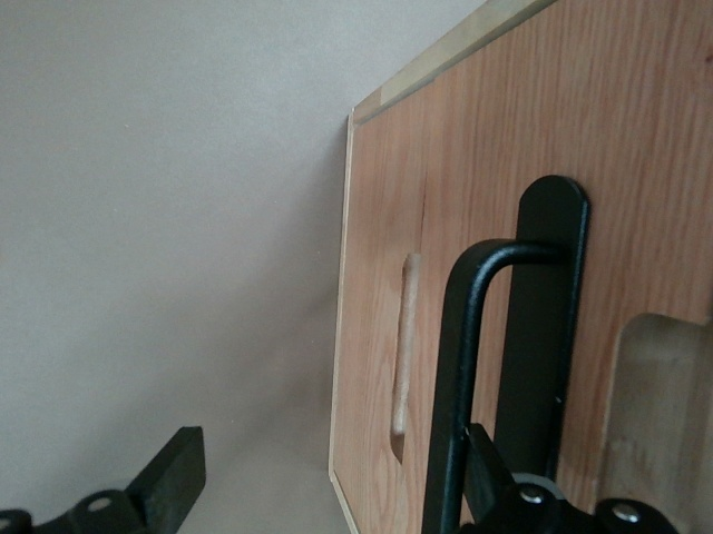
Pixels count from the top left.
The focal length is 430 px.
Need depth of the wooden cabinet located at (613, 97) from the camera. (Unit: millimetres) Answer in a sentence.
Seen from the camera, the wooden cabinet located at (613, 97) lies at a depth of 121 millimeters.
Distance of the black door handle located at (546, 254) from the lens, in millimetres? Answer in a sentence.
Looking through the camera, the black door handle located at (546, 254) is about 132 millimeters away.
